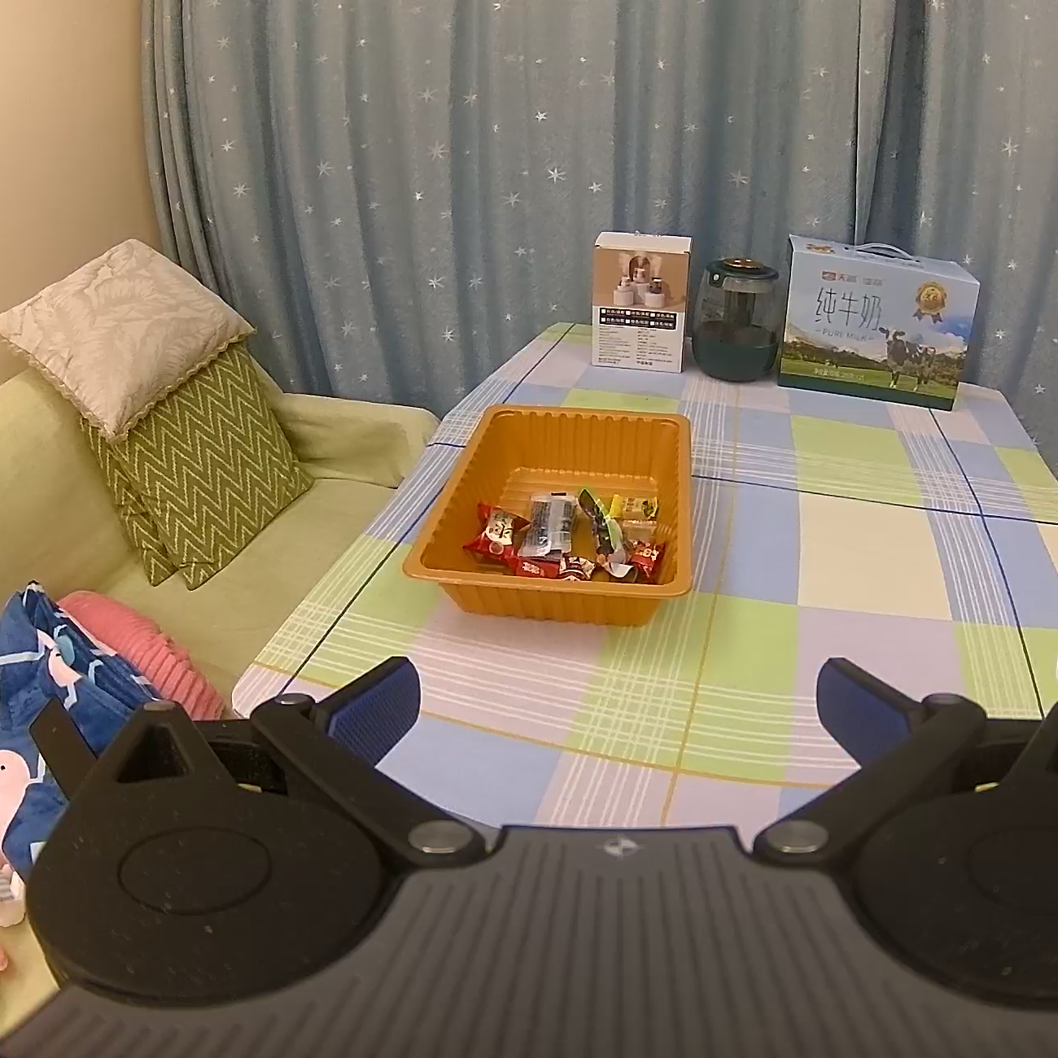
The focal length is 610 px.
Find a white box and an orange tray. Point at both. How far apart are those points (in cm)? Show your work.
White box: pixel (641, 273), depth ≈ 78.3 cm
Orange tray: pixel (519, 453), depth ≈ 64.1 cm
Gap across the image ≈ 29.6 cm
Depth gap = 78.3 − 64.1 = 14.2 cm
Distance = √(gap across the image² + depth gap²) = √(29.6² + 14.2²) = 32.8 cm
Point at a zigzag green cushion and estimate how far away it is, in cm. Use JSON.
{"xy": [212, 468], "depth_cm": 95.4}
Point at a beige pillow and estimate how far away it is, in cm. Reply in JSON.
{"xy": [126, 328], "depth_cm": 78.2}
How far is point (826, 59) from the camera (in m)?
0.662
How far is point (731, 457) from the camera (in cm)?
67.6
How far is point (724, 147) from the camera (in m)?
0.881
